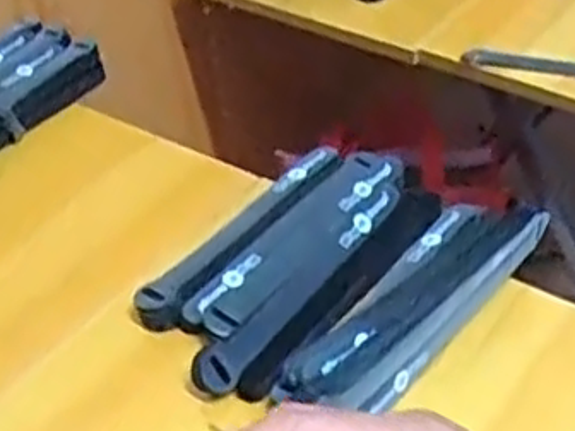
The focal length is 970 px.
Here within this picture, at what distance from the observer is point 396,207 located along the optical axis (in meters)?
0.67

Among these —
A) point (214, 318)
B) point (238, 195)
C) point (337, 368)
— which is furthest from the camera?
point (238, 195)

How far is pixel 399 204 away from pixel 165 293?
0.17 metres

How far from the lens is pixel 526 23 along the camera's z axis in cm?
99.6

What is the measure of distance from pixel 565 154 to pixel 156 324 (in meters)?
0.84

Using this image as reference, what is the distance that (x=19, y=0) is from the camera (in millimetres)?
903

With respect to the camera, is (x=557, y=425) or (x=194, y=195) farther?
(x=194, y=195)

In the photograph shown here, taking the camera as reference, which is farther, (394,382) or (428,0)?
(428,0)

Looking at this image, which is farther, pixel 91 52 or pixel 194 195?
pixel 91 52

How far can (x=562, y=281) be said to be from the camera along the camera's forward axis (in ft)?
4.00

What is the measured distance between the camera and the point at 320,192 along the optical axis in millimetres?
679

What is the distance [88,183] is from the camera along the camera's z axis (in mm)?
716

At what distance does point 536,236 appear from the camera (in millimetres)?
611

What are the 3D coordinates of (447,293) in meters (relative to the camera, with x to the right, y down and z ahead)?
(0.094, 0.046, 0.571)

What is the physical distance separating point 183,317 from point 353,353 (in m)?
0.12

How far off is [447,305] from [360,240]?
0.09 m

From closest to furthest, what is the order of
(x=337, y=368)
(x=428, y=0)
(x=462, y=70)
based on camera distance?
(x=337, y=368) → (x=462, y=70) → (x=428, y=0)

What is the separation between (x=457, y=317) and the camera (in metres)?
0.57

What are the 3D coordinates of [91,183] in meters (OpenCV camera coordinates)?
(-0.144, -0.023, 0.716)

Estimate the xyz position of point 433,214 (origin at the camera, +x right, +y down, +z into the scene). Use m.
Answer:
(0.102, -0.001, 0.676)

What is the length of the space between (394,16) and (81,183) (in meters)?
0.36

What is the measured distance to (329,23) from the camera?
90.3 cm
